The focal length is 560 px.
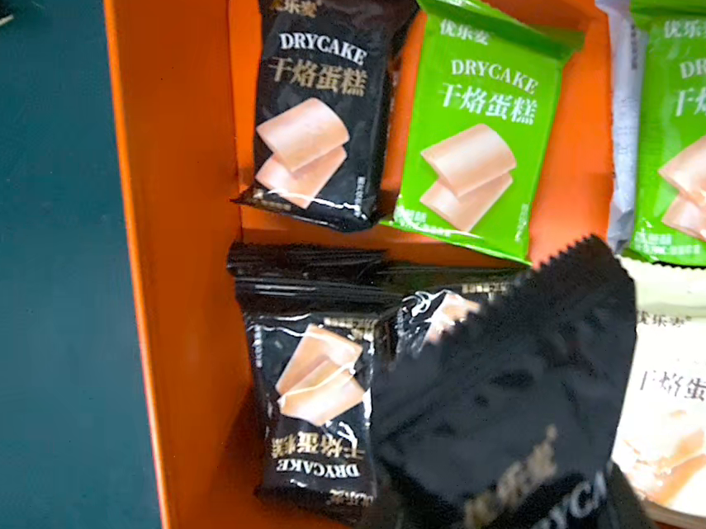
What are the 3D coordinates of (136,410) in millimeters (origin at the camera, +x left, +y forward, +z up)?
(82, 258, -52)

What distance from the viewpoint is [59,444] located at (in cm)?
27.3

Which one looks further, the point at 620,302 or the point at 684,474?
the point at 684,474

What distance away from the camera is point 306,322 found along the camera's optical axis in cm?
18.7

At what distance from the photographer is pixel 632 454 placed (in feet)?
0.56

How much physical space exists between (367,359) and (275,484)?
5.6 cm

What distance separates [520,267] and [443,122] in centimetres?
5.6

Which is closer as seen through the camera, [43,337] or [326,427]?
[326,427]

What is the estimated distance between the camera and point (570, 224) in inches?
7.21

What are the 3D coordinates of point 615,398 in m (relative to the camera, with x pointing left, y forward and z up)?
(-0.037, 0.075, -0.018)

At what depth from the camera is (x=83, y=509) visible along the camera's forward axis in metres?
0.28

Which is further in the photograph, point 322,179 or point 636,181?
point 322,179

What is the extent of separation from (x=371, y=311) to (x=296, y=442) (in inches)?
2.03

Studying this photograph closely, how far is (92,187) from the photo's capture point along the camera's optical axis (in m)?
0.23

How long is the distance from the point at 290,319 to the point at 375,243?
3.9cm

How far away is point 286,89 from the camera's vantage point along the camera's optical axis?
0.590ft

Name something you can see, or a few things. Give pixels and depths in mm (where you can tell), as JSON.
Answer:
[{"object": "black packet", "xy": [504, 388]}, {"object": "orange storage box", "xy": [182, 214], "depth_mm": 180}]

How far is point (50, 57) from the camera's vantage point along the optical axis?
221mm
